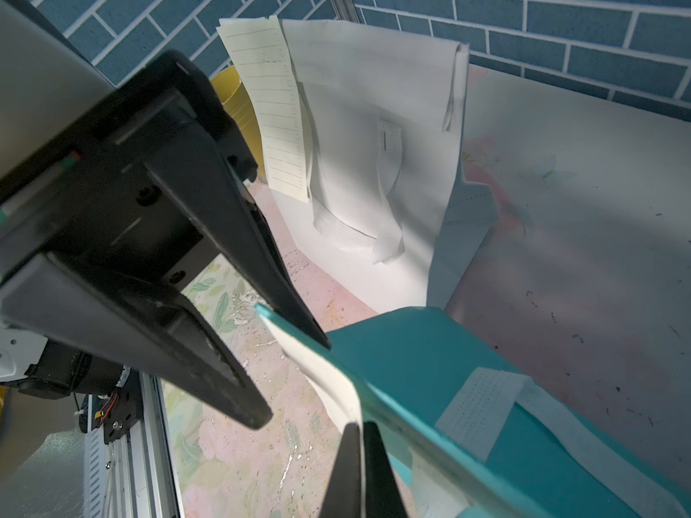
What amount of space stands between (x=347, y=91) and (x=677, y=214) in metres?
0.343

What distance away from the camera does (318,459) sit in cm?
31.4

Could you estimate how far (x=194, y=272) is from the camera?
0.132 metres

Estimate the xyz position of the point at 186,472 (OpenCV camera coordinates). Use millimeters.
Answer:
(-208, 262, 379)

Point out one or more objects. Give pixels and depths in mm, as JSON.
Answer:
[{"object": "white bag", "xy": [375, 134], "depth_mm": 197}]

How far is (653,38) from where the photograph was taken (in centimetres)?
30.9

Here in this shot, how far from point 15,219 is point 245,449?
363mm

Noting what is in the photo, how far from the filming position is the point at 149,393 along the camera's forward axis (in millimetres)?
471

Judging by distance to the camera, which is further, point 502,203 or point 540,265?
point 502,203

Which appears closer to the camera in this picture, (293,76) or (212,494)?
(293,76)

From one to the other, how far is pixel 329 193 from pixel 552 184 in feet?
0.911

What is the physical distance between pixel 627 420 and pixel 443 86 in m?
0.285

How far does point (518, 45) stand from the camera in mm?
429

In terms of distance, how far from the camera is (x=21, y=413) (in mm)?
601

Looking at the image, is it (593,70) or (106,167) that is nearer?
(106,167)

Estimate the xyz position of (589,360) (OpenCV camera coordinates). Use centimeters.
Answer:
(22.3, 8.7, 25.6)

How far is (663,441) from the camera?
0.214 m

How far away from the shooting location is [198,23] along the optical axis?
57.0 cm
